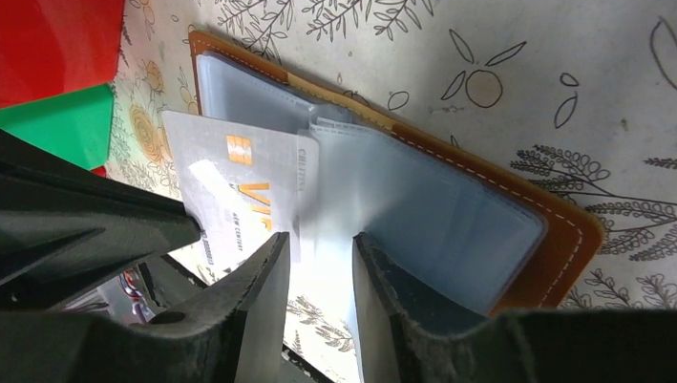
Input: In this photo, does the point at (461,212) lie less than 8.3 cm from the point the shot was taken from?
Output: No
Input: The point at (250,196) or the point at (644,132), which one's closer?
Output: point at (644,132)
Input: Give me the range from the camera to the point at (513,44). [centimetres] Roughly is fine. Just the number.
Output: 9
